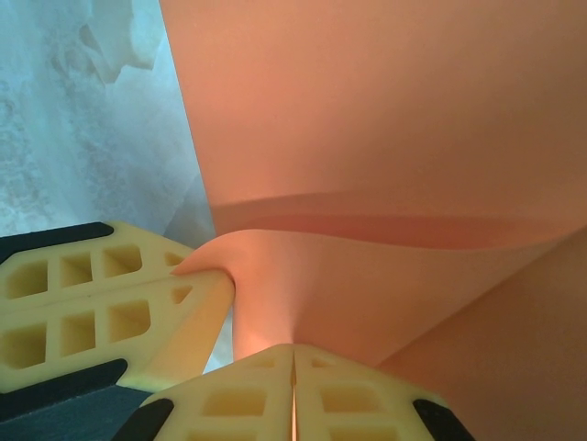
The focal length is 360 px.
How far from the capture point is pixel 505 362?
0.07 metres

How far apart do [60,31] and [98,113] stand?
34 mm

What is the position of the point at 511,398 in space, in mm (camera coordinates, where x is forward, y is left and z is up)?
(67, -41, -33)

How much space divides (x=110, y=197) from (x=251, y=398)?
4.89 inches

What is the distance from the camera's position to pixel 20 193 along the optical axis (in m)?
0.27

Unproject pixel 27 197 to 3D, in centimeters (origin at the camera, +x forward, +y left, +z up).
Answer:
(25.9, 19.4, 2.0)

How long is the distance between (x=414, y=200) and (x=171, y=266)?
0.07 meters

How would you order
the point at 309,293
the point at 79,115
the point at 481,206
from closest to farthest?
the point at 481,206 → the point at 309,293 → the point at 79,115

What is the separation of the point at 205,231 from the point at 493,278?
84 mm

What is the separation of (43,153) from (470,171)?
22.4cm

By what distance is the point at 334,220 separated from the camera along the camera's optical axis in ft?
0.27

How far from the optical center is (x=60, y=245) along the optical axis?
99 millimetres

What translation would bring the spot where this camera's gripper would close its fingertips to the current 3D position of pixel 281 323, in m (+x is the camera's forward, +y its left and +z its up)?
(0.006, 0.004, 0.008)

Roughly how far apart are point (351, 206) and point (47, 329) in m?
0.08

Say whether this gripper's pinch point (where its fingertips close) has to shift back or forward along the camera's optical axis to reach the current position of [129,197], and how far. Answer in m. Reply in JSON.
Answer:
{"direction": "forward", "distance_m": 0.053}

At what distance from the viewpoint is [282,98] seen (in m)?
0.08

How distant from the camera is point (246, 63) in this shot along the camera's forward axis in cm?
8.3

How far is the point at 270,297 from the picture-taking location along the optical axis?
3.89 inches

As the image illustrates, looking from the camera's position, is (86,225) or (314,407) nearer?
(314,407)

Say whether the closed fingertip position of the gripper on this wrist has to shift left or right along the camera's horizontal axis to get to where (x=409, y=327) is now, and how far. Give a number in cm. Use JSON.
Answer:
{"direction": "right", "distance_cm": 2.4}

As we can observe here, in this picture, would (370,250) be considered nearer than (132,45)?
Yes

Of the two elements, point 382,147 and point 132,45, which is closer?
point 382,147

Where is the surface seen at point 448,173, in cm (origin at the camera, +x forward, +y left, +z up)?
(6.2, -2.7, 0.9)

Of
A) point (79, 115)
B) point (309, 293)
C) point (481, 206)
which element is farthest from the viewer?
point (79, 115)

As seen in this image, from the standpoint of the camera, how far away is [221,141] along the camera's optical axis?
0.10m

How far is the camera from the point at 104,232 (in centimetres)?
10.5

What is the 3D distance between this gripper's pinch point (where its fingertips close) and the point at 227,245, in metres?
0.04
